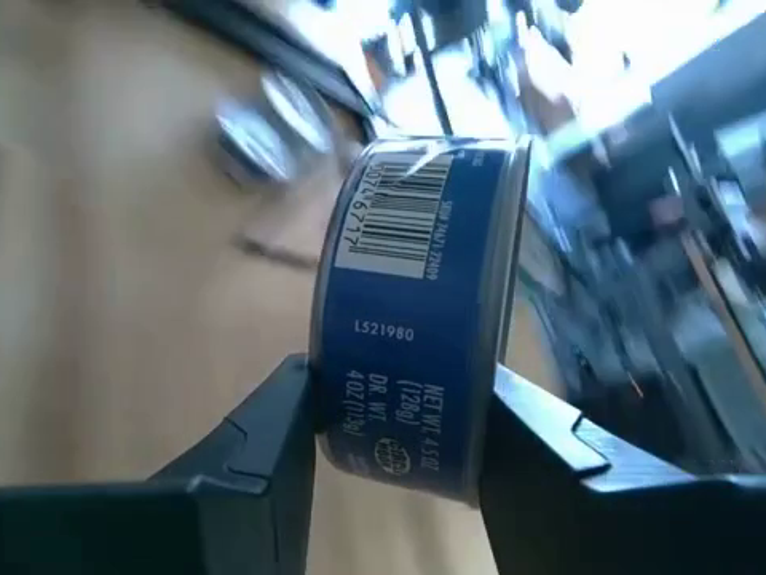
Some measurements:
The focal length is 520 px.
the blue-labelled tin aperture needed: 3 cm
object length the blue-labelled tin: 7 cm
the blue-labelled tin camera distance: 8 cm
